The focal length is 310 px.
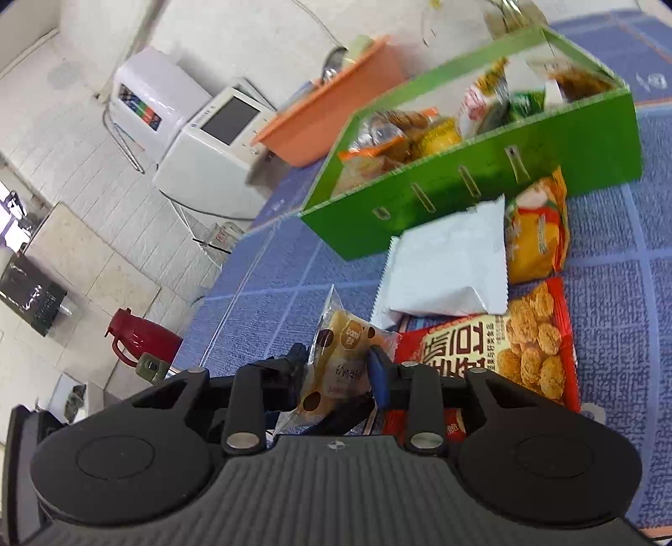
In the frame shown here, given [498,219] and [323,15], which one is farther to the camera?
[323,15]

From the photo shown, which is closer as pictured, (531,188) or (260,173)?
(531,188)

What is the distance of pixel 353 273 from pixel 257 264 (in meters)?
0.223

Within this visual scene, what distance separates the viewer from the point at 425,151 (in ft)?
0.769

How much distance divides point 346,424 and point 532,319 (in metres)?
0.098

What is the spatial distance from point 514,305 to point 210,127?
2.519 ft

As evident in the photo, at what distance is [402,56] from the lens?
541 mm

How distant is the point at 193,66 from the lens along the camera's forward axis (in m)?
0.716

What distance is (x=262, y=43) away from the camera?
61.0cm

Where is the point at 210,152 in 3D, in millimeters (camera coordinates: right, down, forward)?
(-309, -292, 680)

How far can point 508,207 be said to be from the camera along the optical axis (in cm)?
16.9

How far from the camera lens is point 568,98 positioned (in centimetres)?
14.9

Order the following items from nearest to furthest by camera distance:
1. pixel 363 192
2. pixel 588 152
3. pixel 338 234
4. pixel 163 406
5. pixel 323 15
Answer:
1. pixel 163 406
2. pixel 588 152
3. pixel 363 192
4. pixel 338 234
5. pixel 323 15

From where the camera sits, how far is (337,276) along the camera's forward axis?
0.982 feet

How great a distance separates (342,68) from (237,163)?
377 millimetres

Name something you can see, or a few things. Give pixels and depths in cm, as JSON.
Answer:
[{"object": "orange-yellow bag", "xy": [538, 235], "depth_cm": 14.3}, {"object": "packet", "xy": [340, 361], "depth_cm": 12.9}, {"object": "white pouch", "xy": [450, 265], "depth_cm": 16.6}, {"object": "green open-top box", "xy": [483, 177], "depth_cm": 17.9}]

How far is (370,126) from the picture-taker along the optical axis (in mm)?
233

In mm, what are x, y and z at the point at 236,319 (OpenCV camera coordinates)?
(-135, 62, 400)
